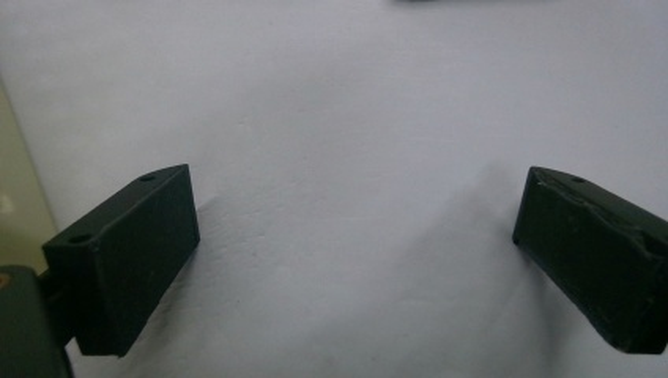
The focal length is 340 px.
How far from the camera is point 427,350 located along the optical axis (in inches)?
3.39

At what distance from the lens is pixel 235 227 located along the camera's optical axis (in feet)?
0.33

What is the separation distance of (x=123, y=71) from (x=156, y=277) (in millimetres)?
89

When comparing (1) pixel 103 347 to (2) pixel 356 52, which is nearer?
(1) pixel 103 347

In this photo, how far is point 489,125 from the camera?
116mm

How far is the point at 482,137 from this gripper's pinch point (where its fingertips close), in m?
0.04

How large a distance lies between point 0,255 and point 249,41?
0.334 ft

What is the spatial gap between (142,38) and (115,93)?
1.05 inches

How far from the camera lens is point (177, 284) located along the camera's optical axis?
0.09m

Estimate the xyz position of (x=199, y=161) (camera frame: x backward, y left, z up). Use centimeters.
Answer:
(-10.8, 4.3, 0.9)

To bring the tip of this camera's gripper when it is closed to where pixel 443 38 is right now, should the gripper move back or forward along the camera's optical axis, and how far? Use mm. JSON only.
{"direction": "forward", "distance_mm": 21}

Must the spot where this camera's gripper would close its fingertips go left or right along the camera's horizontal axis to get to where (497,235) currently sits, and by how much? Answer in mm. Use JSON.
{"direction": "right", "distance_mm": 38}

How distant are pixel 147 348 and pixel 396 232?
0.237ft

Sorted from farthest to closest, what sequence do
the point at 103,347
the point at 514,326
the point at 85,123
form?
1. the point at 85,123
2. the point at 514,326
3. the point at 103,347

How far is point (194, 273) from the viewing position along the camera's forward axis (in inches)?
3.69

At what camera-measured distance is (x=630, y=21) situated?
0.14 metres

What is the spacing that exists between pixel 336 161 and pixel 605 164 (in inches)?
3.44

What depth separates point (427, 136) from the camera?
0.11m

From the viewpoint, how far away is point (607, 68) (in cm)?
12.7

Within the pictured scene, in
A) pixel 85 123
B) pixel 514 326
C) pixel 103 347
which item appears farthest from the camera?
pixel 85 123

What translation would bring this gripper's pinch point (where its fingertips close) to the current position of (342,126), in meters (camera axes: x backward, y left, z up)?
(-0.003, 0.007, 0.023)

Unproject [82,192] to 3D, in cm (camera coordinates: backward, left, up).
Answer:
(-10.3, 7.7, -0.1)

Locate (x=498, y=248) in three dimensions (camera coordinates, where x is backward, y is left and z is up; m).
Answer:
(-0.098, -0.047, -0.017)

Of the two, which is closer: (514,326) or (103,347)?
(103,347)

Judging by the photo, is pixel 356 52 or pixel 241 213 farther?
pixel 356 52

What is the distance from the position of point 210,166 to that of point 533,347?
10.4cm

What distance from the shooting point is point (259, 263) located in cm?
9.5
